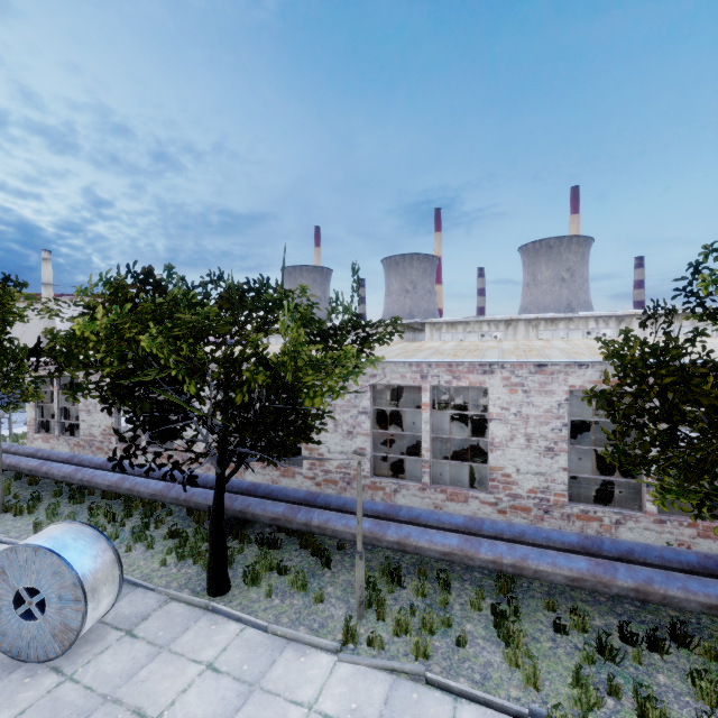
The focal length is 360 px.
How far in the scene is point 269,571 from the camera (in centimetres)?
871

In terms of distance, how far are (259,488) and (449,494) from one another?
576cm

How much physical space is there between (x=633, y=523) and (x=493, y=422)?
4128mm

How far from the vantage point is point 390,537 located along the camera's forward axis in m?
8.16

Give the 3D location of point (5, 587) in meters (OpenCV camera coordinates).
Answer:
(-6.13, 3.95, 6.22)

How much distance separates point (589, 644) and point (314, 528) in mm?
5763

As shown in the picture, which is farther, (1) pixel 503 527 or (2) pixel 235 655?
(1) pixel 503 527

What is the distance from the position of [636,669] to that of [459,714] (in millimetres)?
3241

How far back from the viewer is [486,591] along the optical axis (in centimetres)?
795

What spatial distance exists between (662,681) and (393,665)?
431 centimetres

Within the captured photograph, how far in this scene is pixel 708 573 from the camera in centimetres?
685

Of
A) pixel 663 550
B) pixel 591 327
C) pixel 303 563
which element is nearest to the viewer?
pixel 663 550

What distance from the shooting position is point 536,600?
7.65m

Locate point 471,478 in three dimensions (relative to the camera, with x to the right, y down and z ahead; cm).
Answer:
(357, 379, 1138)

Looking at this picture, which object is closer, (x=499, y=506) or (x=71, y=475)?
(x=499, y=506)

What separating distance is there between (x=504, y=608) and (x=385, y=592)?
2.48 m

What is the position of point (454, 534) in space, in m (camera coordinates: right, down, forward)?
(2.11, 3.87, 7.91)

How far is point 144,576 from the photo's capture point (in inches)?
339

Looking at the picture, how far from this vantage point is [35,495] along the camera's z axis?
1289 centimetres

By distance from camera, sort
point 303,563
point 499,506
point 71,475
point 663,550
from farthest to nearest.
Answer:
point 71,475, point 499,506, point 303,563, point 663,550

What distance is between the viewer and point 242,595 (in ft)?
26.0

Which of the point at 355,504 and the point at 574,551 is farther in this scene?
the point at 355,504

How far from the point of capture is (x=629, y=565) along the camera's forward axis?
6.71 metres
